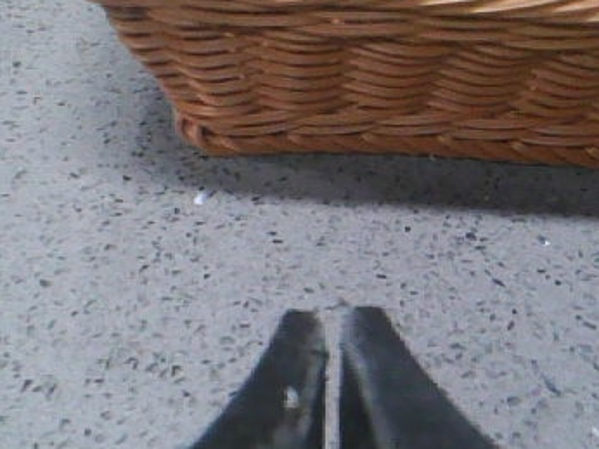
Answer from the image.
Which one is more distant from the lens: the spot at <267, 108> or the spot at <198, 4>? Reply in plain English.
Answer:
Checking the spot at <267, 108> against the spot at <198, 4>, the farther from the camera turns out to be the spot at <267, 108>.
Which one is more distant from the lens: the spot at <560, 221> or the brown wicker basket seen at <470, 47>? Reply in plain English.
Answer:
Checking the spot at <560, 221> against the brown wicker basket seen at <470, 47>, the farther from the camera turns out to be the spot at <560, 221>.
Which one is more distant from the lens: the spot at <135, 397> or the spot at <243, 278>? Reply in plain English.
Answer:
Checking the spot at <135, 397> against the spot at <243, 278>, the farther from the camera turns out to be the spot at <243, 278>.
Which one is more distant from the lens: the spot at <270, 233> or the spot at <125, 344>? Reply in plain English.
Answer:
Checking the spot at <270, 233> against the spot at <125, 344>, the farther from the camera turns out to be the spot at <270, 233>.
